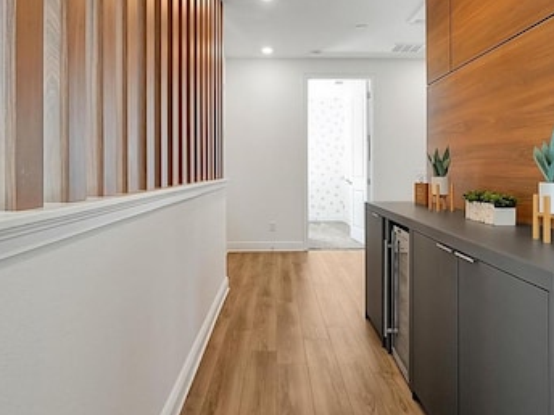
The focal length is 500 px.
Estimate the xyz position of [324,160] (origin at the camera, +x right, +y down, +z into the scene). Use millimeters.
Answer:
(901, -911, 9372)

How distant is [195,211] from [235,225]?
353 centimetres

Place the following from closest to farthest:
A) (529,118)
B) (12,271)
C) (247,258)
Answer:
(12,271), (529,118), (247,258)

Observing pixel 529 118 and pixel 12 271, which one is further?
pixel 529 118

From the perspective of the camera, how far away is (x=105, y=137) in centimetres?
141

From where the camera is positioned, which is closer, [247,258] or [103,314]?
[103,314]

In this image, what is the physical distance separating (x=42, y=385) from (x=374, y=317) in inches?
99.1

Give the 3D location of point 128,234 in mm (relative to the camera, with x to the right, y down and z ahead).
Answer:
(-450, 76, 1547)

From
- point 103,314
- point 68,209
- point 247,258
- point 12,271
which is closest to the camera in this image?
point 12,271

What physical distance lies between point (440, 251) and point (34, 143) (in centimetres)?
145

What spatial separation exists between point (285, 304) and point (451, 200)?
65.4 inches

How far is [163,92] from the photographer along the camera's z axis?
2116 millimetres

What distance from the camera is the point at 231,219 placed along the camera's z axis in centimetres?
633

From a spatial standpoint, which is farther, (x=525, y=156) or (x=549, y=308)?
(x=525, y=156)

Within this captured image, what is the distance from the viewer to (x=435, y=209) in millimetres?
2830

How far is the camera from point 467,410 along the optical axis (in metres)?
1.64

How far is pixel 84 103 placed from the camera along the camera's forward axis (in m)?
1.23

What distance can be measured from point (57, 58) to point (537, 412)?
137cm

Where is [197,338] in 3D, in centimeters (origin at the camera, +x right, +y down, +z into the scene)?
(-42, 69, 275)

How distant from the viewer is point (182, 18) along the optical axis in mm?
2542

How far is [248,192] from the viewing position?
20.8 feet

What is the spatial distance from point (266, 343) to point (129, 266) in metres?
1.67

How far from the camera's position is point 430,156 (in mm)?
3076
